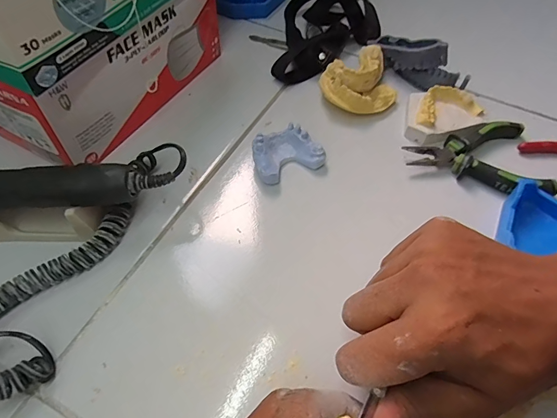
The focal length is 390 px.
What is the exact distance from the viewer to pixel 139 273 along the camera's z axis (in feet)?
0.90

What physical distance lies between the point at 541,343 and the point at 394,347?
0.07 metres

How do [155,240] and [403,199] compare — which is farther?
[403,199]

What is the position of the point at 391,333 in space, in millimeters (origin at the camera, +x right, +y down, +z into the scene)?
(55, 61, 190)

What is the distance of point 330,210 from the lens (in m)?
0.32

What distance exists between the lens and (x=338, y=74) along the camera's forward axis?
354 mm

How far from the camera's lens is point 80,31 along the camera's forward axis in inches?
9.67

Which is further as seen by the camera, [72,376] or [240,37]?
[240,37]

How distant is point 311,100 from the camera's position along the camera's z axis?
37.6cm

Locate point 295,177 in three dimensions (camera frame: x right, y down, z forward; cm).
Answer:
(1.4, -2.6, 32.2)

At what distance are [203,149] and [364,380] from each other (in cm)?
22.7

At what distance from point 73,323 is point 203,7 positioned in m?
0.28

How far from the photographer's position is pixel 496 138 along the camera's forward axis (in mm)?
352

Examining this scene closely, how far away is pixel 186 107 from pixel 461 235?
0.27 metres

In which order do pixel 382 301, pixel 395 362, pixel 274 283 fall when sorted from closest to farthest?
pixel 395 362
pixel 382 301
pixel 274 283

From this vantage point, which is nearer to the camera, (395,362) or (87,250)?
(395,362)

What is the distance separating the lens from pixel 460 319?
7.00 inches

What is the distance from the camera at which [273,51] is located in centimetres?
41.2

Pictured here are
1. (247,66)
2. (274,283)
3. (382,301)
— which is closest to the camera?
(382,301)

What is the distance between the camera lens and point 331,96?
35.6cm

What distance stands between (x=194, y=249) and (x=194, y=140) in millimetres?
106

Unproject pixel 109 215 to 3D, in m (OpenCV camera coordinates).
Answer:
(-0.122, 0.005, 0.281)

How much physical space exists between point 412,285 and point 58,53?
9.77 inches
